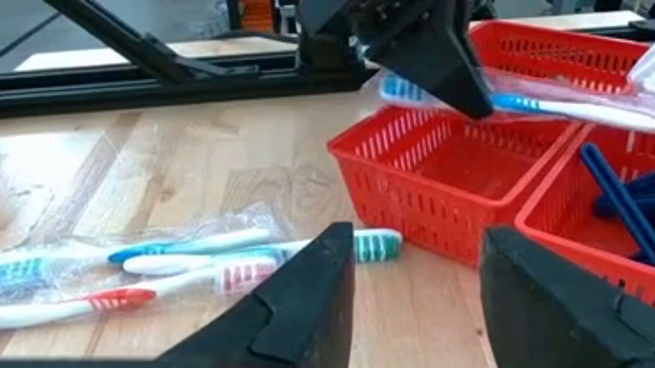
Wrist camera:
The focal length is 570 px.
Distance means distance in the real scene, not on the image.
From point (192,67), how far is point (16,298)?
0.273 m
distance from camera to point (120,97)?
0.532 m
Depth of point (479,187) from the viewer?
0.381 m
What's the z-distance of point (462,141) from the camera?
0.432 m
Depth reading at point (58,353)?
0.289 m
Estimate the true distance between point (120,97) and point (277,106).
0.147 m
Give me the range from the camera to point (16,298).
0.315 m
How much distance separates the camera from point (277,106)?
0.515 m
